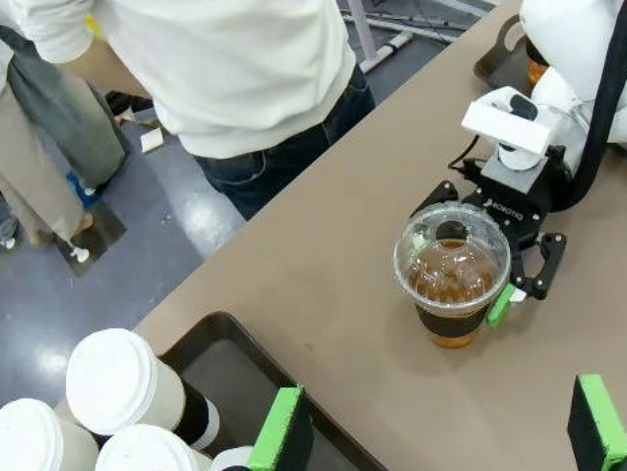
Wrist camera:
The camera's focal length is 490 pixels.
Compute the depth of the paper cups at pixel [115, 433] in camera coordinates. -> ~34.7 cm
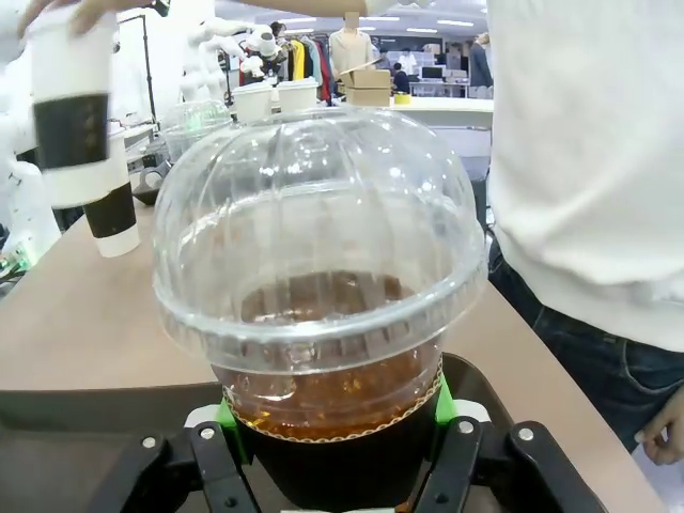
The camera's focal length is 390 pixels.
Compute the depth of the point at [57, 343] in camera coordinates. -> ~29.8 cm
